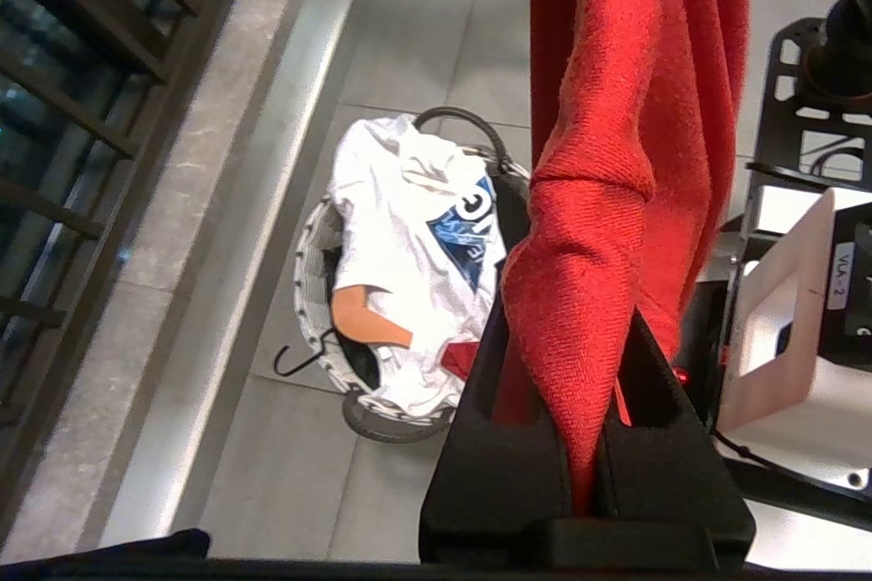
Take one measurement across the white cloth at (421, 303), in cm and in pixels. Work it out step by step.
Actual size ≈ 40.4 cm
Edges: (409, 116), (429, 414)
Size in the image = √((429 − 409)² + (414 − 116)²) = 299 px
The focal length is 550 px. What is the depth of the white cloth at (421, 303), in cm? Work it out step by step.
Distance from the camera = focal length × actual size ÷ size in the image = 550 × 40.4 ÷ 299 = 74.3 cm
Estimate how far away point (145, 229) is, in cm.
82.1
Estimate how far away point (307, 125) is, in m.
1.05
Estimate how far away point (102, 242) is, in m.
0.77
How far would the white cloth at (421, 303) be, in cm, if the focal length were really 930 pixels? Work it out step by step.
Distance from the camera = focal length × actual size ÷ size in the image = 930 × 40.4 ÷ 299 = 125.7 cm
